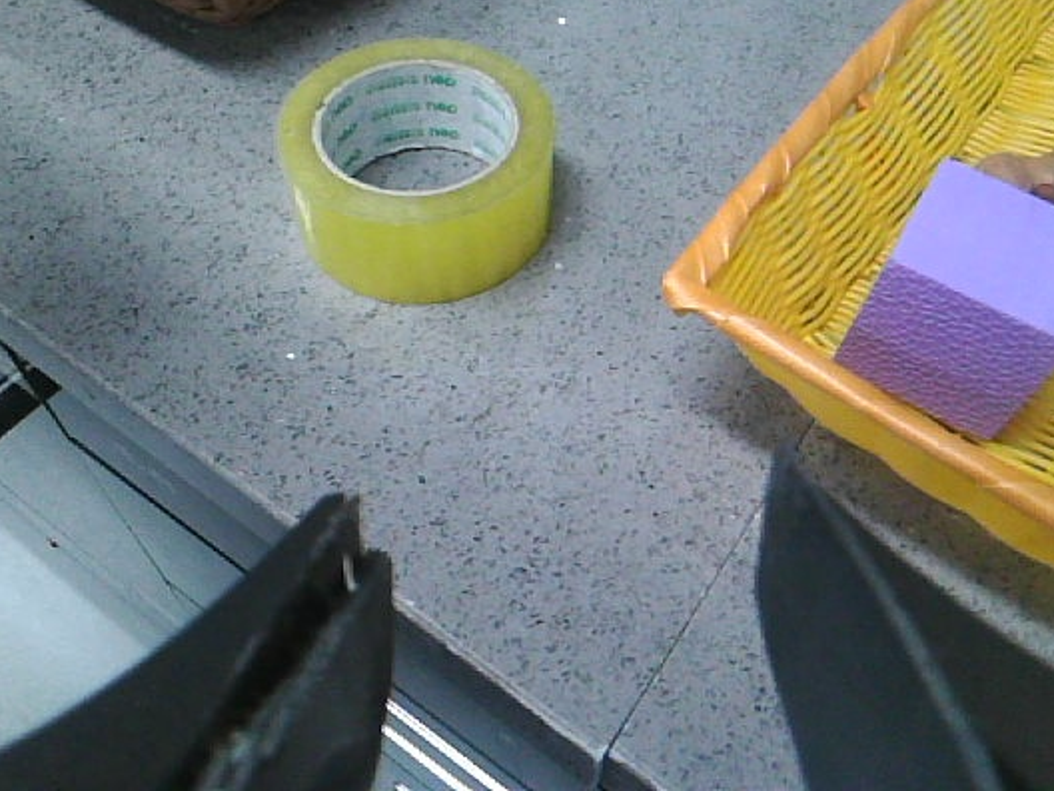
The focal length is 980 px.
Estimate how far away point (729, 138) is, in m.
0.465
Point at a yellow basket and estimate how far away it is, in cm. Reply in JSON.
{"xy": [983, 66], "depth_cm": 46.0}
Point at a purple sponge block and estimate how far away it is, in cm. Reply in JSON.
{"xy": [975, 310], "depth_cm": 31.1}
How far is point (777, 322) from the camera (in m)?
0.354
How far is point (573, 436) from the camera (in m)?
0.360
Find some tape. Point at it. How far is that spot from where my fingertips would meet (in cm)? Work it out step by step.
Where the fingertips would meet: at (574, 558), depth ≈ 11.7 cm
Tape: at (398, 96), depth ≈ 43.1 cm
Ahead = object depth − fingertip depth = 43.1 − 11.7 = 31.4 cm
Right of the fingertips ≈ -6.9 cm
Down from the fingertips ≈ -11.6 cm
Distance = √(ahead² + right² + down²) = √(31.4² + (-6.9)² + (-11.6)²) = 34.2 cm
